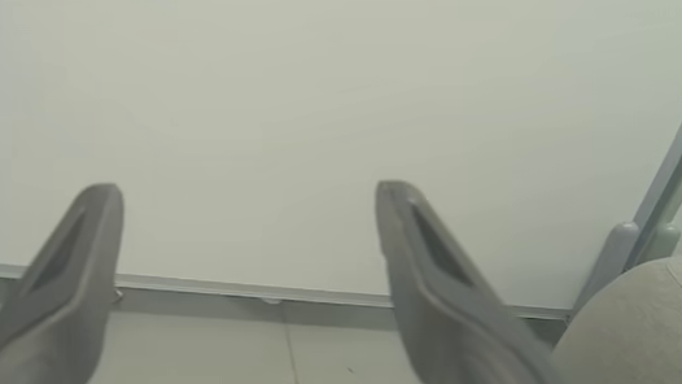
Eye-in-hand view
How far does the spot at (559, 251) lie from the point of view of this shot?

984 mm

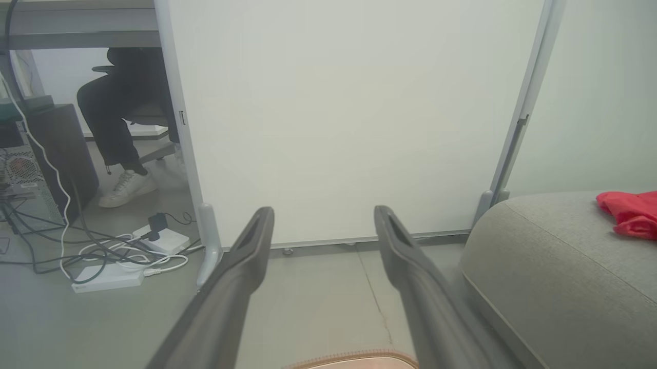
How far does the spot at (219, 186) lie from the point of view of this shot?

716 mm

